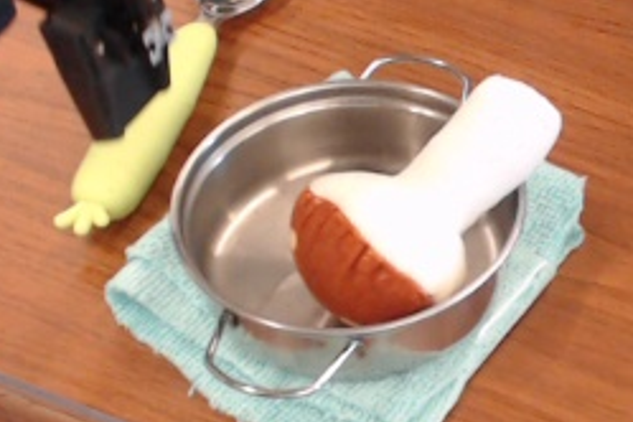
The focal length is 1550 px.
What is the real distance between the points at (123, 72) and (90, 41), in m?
0.032
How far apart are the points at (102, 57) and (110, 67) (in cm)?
0.5
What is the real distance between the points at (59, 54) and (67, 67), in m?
0.005
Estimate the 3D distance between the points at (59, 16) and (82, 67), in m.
0.015
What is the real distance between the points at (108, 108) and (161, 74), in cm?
2.5
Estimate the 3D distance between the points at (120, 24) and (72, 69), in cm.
2.1
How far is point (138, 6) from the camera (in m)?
0.375
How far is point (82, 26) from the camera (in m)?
0.374
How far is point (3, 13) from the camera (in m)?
0.445
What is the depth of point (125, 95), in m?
0.412
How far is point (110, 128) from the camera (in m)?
0.408
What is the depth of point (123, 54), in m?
0.390
